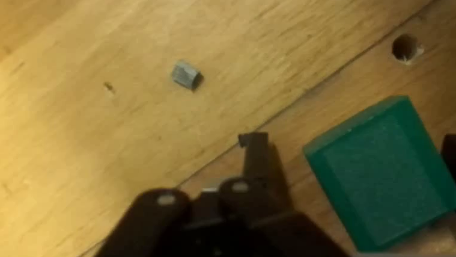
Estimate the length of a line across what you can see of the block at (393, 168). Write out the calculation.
Physical size ≈ 3.6 cm
Opposite edges: (331, 204), (434, 146)
Size in the image = √((434 - 331)² + (204 - 146)²) = 118 px
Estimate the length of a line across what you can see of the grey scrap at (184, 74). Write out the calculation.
Physical size ≈ 1.1 cm
Opposite edges: (173, 69), (200, 82)
Size in the image = √((200 - 173)² + (82 - 69)²) = 30 px
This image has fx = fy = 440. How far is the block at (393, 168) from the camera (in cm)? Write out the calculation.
Depth = focal length · physical size / size in the image = 440 · 3.6 / 118 = 13.4 cm
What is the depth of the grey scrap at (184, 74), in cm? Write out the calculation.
Depth = focal length · physical size / size in the image = 440 · 1.1 / 30 = 16.1 cm
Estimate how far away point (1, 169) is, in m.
0.17
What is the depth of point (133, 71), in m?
0.17
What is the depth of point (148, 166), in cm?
17.0
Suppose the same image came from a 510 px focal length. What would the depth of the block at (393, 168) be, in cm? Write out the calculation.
Depth = focal length · physical size / size in the image = 510 · 3.6 / 118 = 15.6 cm
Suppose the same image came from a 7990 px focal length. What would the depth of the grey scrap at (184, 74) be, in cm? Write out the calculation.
Depth = focal length · physical size / size in the image = 7990 · 1.1 / 30 = 293.0 cm
